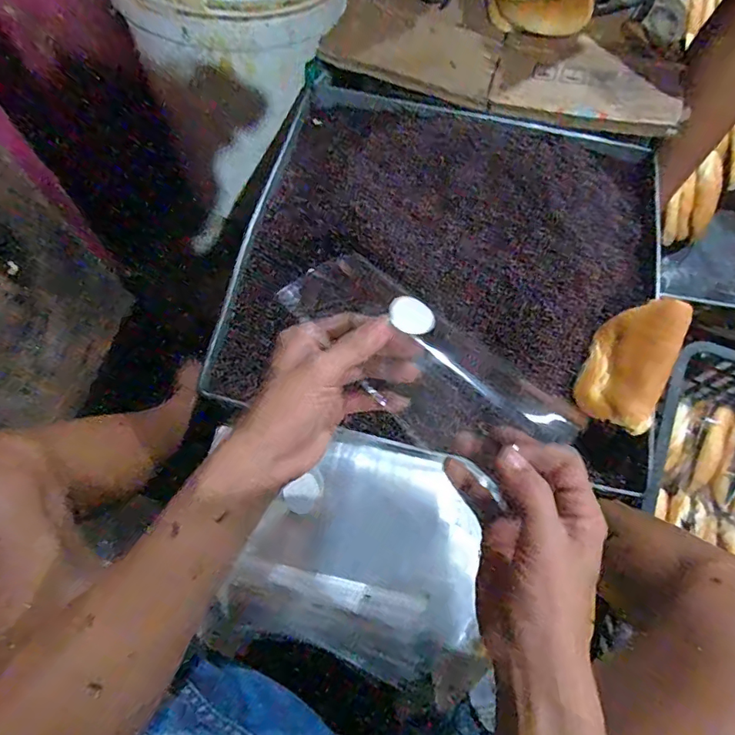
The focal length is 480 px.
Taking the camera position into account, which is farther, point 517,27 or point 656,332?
point 517,27

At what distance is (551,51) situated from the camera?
697mm

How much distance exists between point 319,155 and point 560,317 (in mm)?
352

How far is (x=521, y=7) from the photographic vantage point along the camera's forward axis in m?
0.697

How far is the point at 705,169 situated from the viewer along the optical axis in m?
0.796

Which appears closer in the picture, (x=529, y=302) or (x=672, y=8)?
(x=529, y=302)

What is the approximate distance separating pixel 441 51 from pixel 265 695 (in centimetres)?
80.1

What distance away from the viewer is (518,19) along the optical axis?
0.698 meters

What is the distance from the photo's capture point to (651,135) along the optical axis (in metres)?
0.608

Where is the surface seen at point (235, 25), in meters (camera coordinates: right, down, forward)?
(-0.153, -0.396, 0.555)

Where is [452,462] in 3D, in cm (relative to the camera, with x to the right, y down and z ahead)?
(5.8, 6.5, 33.0)

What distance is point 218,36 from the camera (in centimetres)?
55.3

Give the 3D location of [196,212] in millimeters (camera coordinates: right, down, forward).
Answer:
(-260, -236, 730)

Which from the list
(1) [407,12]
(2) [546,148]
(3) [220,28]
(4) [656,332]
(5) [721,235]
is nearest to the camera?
(4) [656,332]

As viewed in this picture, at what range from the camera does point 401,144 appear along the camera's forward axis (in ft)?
2.031

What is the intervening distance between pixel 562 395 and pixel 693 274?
693mm

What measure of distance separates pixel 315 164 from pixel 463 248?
210 mm

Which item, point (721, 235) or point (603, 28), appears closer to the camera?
point (603, 28)

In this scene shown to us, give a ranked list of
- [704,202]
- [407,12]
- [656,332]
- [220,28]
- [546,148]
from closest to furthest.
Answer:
[656,332] < [220,28] < [546,148] < [407,12] < [704,202]

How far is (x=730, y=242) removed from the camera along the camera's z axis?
3.108 feet

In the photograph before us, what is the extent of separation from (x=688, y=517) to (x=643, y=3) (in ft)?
2.354

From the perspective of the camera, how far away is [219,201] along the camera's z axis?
730mm

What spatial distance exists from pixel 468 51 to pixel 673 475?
0.671m
